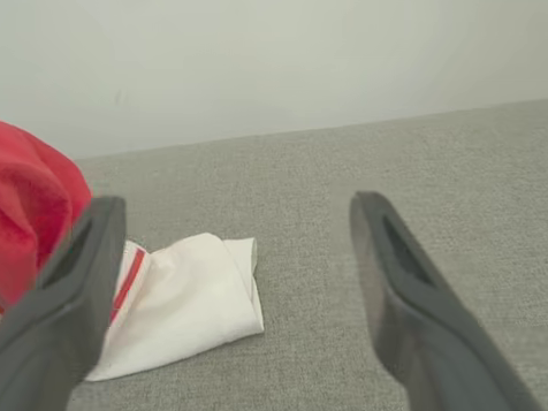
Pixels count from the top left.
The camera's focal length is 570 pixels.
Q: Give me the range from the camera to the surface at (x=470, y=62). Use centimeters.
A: 61.3 cm
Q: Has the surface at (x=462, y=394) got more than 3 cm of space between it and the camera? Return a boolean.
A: true
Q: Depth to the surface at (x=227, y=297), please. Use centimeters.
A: 25.9 cm
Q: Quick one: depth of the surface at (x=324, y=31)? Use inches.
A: 23.3 in
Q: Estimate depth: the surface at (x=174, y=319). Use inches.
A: 10.0 in
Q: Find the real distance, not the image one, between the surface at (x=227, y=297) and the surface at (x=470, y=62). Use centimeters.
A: 46.7 cm
